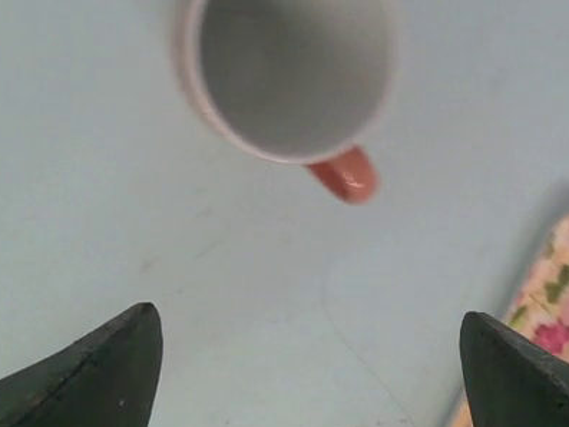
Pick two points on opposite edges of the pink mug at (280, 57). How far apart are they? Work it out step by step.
Real size ~ 8.3 cm
Edge pixels: (177, 42), (393, 75)
Size in the image = sqrt((393 - 177)**2 + (75 - 42)**2) = 219 px
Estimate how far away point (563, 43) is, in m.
0.394
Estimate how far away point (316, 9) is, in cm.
25.6
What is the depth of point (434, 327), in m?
0.411
